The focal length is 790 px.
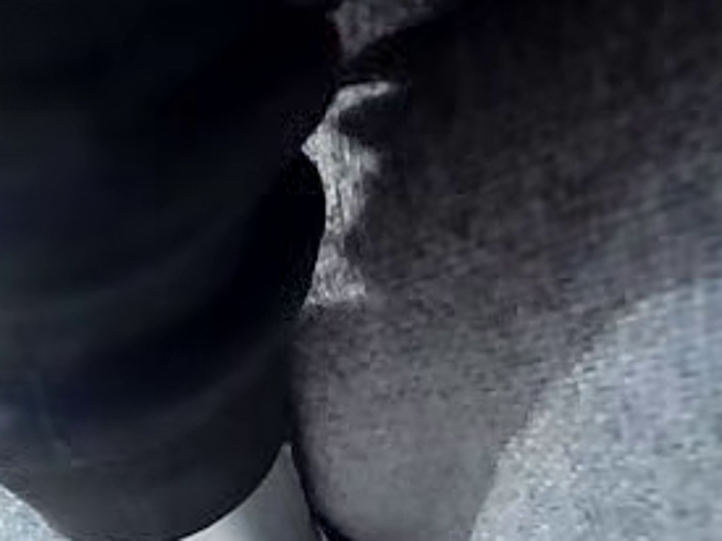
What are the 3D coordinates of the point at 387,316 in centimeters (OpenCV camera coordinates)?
(0.3, 0.5, 7.9)

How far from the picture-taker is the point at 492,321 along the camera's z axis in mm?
77

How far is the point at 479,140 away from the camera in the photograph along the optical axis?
0.080m

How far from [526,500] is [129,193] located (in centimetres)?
4.7

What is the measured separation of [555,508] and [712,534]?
0.014 meters

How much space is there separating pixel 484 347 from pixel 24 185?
44 millimetres

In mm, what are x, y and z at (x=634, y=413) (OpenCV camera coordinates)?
(25, 13, 73)

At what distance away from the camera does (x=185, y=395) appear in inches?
2.59

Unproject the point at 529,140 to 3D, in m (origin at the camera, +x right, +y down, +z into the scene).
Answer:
(0.015, -0.011, 0.078)

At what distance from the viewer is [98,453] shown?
2.62 inches

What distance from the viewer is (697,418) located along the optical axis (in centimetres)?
7.1

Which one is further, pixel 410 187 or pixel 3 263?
pixel 410 187

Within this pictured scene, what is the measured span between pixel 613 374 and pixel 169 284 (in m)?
0.041

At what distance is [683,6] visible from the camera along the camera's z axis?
0.239ft

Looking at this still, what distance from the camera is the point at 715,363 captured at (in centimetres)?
7.0

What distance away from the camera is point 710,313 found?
7.0cm

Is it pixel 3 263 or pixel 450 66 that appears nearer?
pixel 3 263

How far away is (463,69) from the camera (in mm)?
81
